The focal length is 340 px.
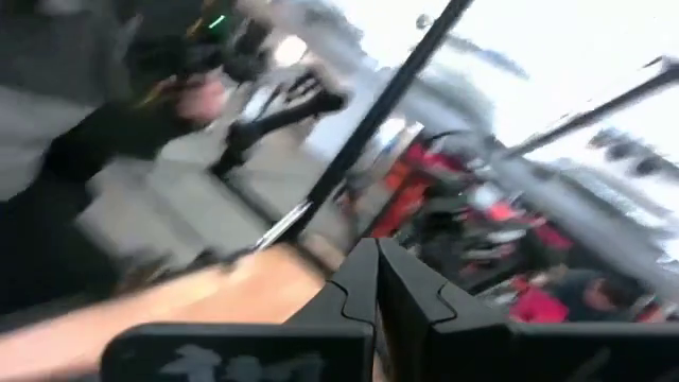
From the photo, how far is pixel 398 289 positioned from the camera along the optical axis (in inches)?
3.00

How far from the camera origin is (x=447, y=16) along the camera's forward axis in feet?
2.12

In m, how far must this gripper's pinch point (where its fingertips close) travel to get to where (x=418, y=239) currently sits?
0.46

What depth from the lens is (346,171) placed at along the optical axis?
72.7cm

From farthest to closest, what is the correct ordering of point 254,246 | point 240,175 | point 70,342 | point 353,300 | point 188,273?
point 240,175 → point 254,246 → point 188,273 → point 70,342 → point 353,300

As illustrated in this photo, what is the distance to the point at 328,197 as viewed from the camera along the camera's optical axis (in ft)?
2.44

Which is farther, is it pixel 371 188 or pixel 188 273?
pixel 371 188

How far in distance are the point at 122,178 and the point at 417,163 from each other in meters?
1.81

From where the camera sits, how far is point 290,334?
3.4 centimetres

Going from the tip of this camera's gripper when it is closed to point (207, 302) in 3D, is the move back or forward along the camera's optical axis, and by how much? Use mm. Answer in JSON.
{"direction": "forward", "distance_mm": 352}

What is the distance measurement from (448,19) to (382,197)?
1.85m

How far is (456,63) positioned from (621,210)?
2131 mm

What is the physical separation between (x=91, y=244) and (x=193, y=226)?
1.41 m

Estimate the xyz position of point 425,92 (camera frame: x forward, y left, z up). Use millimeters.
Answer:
(3672, -913, 1061)

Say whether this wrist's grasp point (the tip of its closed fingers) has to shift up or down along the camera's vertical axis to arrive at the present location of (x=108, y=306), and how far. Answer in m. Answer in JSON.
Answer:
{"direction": "down", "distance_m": 0.104}

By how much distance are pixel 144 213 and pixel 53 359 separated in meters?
1.69

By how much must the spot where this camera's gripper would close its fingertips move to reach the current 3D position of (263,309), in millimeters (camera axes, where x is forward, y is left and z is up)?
(413, 129, -161)

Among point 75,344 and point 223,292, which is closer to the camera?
point 75,344

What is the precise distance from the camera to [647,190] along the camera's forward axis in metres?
3.00

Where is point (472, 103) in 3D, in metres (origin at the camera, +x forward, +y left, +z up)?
(3.482, -1.343, 0.900)

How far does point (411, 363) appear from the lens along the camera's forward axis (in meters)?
0.07

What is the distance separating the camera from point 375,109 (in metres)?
0.69

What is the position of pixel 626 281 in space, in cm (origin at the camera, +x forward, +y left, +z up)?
(323.2, -272.3, -85.7)

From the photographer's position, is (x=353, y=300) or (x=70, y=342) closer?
(x=353, y=300)

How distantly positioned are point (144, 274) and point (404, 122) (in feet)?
11.86

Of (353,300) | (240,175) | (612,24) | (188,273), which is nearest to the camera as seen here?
(353,300)

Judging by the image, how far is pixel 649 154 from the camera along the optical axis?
2810 millimetres
